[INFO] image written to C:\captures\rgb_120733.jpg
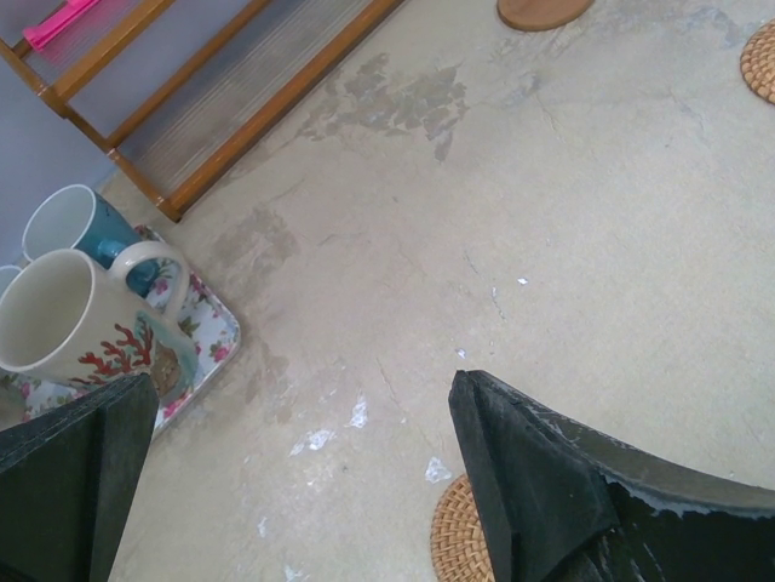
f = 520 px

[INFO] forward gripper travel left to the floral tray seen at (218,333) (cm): 20.7
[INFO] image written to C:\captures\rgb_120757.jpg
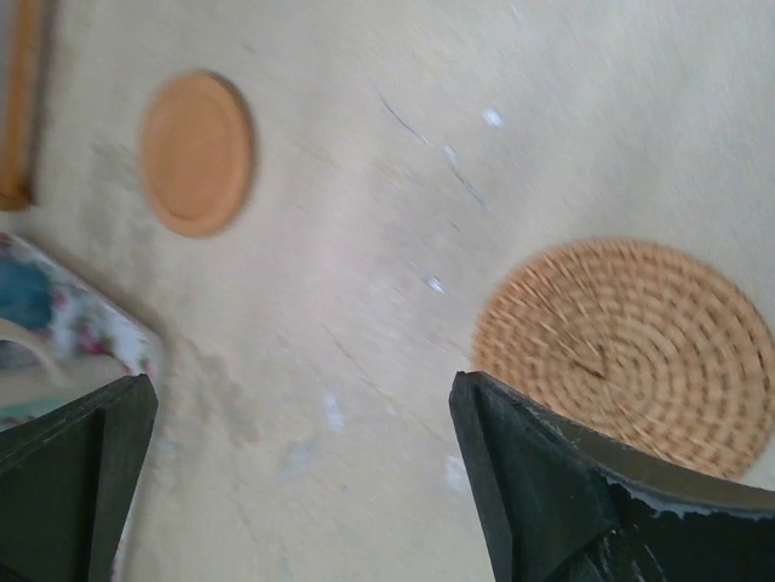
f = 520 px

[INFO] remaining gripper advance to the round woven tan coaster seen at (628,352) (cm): 2.7
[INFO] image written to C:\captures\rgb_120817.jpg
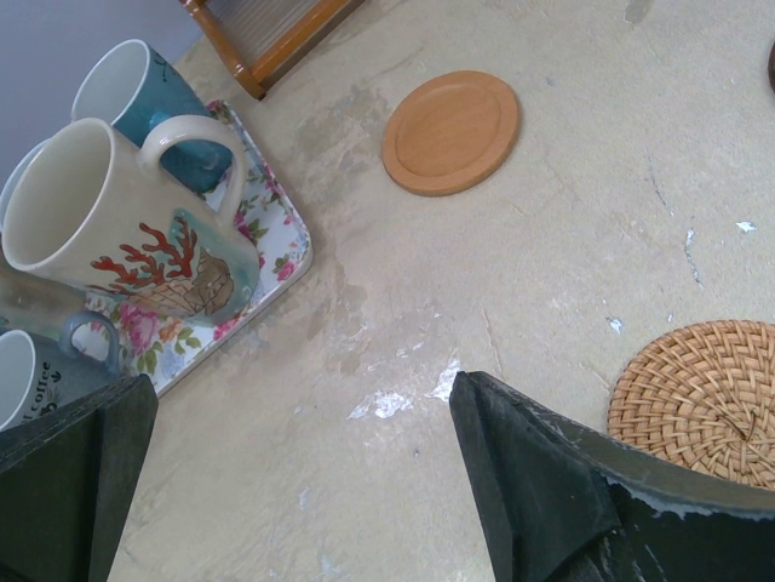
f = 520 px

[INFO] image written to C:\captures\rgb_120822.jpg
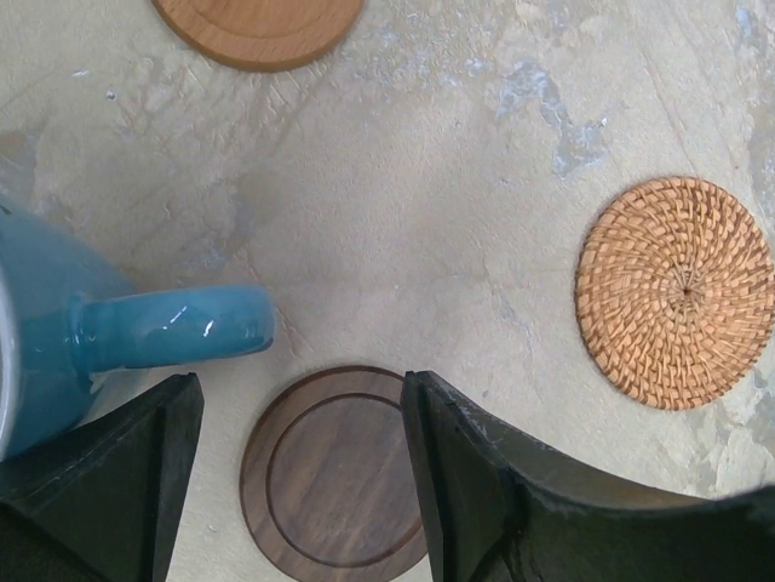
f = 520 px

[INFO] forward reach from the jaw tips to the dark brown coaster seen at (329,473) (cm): 0.6
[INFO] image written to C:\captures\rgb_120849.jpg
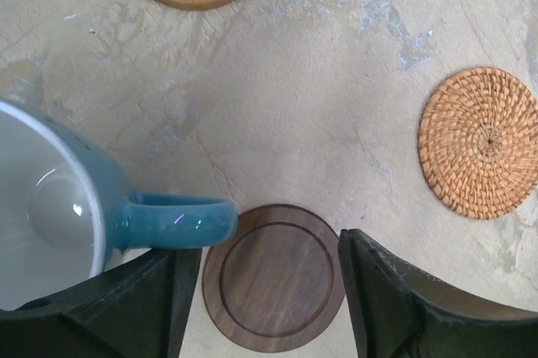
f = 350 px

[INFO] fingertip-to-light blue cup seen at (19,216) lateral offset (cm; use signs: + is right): -12.8
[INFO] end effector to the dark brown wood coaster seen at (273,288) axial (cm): 1.0
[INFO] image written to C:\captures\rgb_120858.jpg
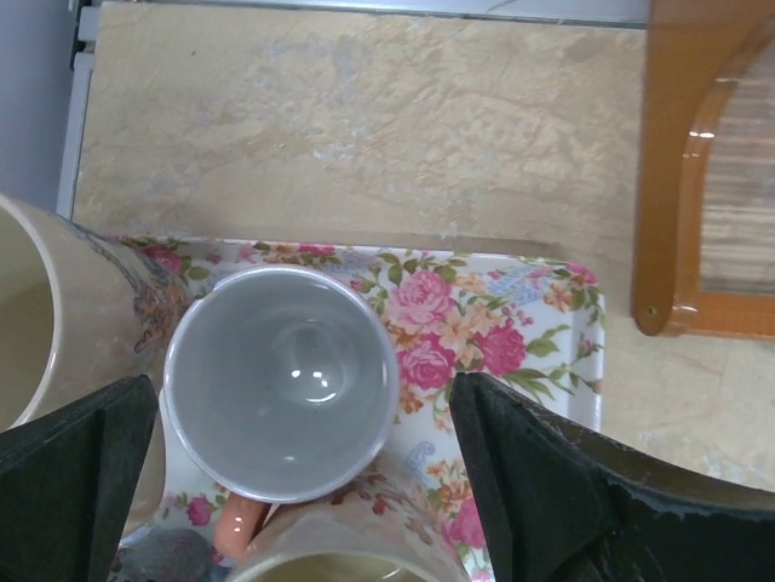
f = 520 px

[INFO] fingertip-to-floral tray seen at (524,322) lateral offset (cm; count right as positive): +10.8
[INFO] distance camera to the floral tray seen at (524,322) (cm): 27.1
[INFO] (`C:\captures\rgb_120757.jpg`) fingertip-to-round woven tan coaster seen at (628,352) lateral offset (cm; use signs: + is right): +11.3
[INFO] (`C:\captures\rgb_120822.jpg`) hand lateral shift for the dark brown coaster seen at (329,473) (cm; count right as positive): +0.7
